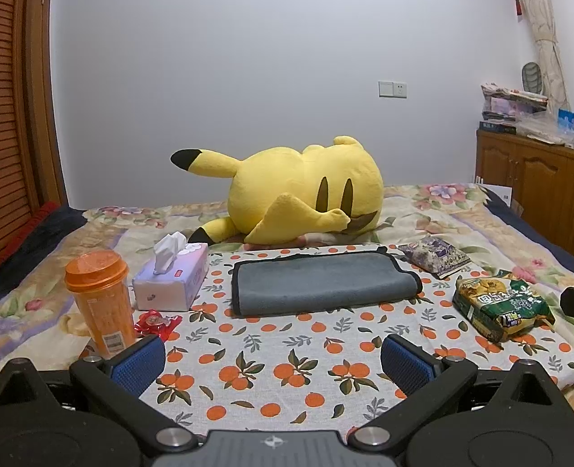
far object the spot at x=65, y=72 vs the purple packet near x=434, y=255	spot at x=65, y=72
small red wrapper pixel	x=157, y=323
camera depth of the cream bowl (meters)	Not in this picture
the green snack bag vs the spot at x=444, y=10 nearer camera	green snack bag
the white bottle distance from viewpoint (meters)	White bottle not visible
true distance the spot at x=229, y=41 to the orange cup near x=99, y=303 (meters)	1.651
